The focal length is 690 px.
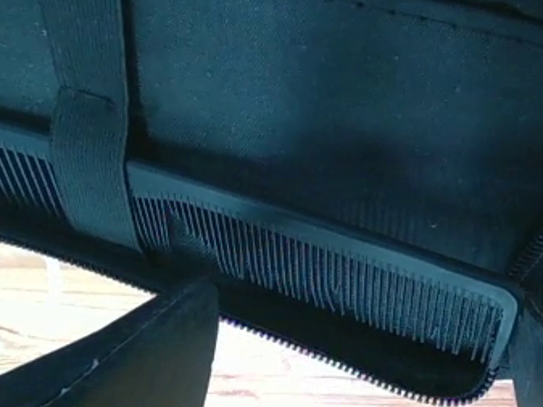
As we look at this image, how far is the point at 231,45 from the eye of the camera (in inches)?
5.27

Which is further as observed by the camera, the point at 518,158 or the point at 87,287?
the point at 87,287

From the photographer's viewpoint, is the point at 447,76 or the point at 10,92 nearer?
the point at 447,76

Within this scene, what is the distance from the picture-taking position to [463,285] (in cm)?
13.7

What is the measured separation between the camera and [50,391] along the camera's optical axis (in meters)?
0.09

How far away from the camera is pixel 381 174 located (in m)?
0.14

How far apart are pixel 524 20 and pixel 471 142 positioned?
0.088ft

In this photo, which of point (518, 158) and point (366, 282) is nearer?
point (518, 158)

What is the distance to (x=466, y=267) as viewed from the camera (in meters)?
0.14

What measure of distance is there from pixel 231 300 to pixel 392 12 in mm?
80

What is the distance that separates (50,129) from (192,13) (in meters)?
0.05

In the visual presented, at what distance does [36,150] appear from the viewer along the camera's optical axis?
16.6 centimetres

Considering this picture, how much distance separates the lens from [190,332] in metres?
0.14

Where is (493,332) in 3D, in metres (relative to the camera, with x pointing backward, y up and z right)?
(-0.140, -0.027, 0.047)

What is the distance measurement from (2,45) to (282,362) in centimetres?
11.2

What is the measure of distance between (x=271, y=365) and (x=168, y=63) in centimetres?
10.4

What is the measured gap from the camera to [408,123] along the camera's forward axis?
0.427 feet

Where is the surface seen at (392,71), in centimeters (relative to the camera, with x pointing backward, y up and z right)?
(-12.4, 2.4, 2.2)

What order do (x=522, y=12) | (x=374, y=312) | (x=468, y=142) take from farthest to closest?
(x=374, y=312) → (x=468, y=142) → (x=522, y=12)

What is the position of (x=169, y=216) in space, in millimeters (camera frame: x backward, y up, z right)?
(-161, -3, -22)

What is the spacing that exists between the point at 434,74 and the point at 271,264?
58 mm

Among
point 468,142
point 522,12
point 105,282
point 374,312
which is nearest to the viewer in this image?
point 522,12

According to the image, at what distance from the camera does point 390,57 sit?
12.3 centimetres
